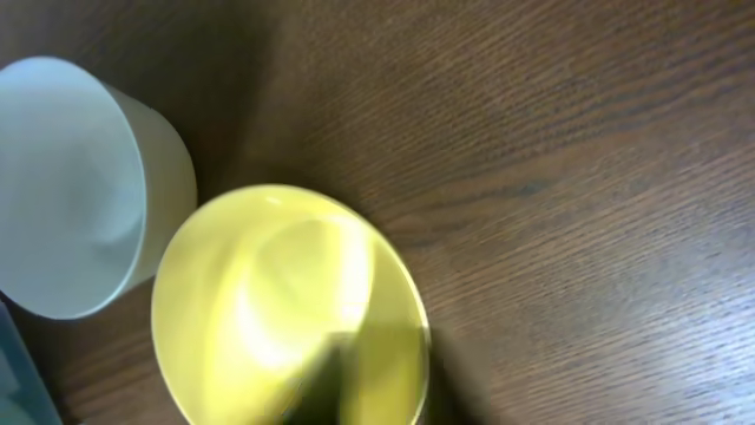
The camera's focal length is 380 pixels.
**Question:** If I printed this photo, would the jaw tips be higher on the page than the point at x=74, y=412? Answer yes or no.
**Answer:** yes

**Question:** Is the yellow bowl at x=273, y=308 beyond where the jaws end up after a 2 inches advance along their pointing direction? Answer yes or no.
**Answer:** yes

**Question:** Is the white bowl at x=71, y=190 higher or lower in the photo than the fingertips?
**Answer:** higher

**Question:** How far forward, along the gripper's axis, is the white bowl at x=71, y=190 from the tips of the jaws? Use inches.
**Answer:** 5.3 inches

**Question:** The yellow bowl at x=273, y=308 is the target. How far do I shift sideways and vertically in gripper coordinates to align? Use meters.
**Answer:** left by 0.049 meters, down by 0.049 meters

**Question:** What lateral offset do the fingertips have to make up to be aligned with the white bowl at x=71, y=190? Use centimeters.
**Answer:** left by 17.9 centimeters

